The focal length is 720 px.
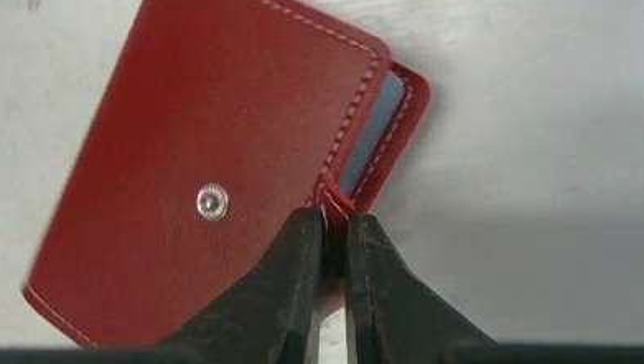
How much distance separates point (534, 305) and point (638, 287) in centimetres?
2.6

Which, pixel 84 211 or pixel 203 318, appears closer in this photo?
pixel 203 318

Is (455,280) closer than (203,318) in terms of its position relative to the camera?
No

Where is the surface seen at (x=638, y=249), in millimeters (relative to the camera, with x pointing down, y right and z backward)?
(17, 79, -177)

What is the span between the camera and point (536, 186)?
7.12 inches

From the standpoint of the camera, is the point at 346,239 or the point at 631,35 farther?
the point at 631,35

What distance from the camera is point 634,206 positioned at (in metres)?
0.176

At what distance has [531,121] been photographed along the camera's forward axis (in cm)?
17.9

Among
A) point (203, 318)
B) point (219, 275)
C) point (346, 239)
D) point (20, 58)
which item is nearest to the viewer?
point (203, 318)

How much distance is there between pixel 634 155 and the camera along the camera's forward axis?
0.174 metres

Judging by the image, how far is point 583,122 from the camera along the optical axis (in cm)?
17.6

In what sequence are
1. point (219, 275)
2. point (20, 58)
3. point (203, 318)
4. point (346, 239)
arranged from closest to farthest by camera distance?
point (203, 318)
point (346, 239)
point (219, 275)
point (20, 58)

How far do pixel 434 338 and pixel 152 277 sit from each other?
0.108m

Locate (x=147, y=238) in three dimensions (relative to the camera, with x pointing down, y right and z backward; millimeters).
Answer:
(13, -42, -176)

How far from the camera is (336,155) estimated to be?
0.155 m

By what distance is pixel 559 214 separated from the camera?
0.592ft

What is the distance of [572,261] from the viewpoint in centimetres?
18.1

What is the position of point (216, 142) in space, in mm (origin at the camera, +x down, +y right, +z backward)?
(-9, -24, -168)

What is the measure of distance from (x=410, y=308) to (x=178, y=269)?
0.093 metres

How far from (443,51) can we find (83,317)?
0.373 ft

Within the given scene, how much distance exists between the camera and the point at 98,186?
0.183 meters

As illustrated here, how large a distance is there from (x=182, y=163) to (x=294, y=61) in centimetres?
3.7

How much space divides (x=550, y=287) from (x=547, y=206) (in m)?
0.021
